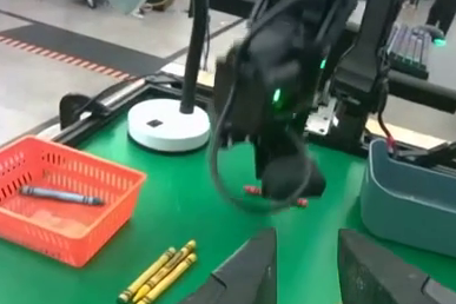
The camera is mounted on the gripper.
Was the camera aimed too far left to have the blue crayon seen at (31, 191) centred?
No
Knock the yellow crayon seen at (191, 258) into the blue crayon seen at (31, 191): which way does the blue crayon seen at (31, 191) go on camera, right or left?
Left
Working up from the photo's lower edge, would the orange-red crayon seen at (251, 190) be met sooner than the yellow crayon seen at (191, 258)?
No
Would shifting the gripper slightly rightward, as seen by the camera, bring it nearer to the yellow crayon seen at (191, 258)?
No
